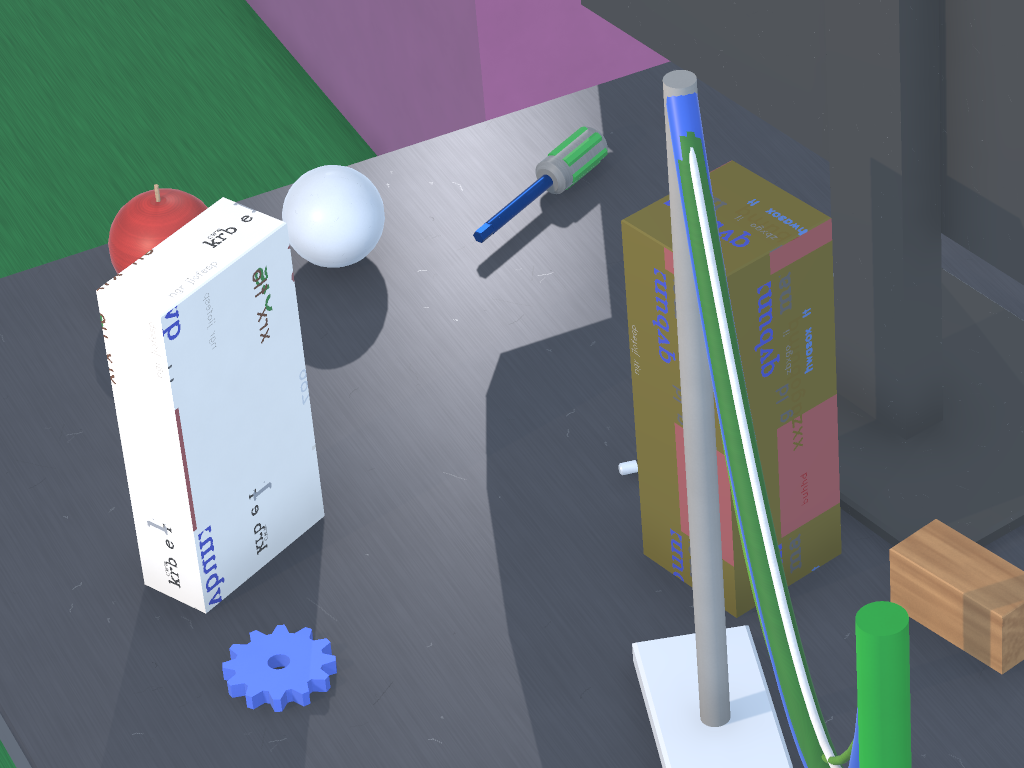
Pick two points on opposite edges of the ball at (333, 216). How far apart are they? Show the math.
Physical size ≈ 5.6 cm
Endpoints: (318, 167), (349, 264)
Size in pixels = √((349 − 318)² + (264 − 167)²) = 102 px
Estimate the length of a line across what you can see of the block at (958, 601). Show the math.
Physical size ≈ 4.8 cm
Endpoints: (938, 634), (990, 551)
Size in pixels = √((990 − 938)² + (634 − 551)²) = 98 px
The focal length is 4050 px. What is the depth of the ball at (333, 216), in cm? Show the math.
Depth = focal length × physical size / size in pixels = 4050 × 5.6 / 102 = 222.4 cm
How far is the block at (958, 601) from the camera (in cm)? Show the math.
Depth = focal length × physical size / size in pixels = 4050 × 4.8 / 98 = 198.4 cm
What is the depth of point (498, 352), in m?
2.173
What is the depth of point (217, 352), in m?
1.950
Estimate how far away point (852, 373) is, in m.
2.086
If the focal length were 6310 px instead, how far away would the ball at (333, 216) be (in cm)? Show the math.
Depth = focal length × physical size / size in pixels = 6310 × 5.6 / 102 = 346.4 cm
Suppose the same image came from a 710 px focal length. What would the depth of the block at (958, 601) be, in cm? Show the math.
Depth = focal length × physical size / size in pixels = 710 × 4.8 / 98 = 34.8 cm
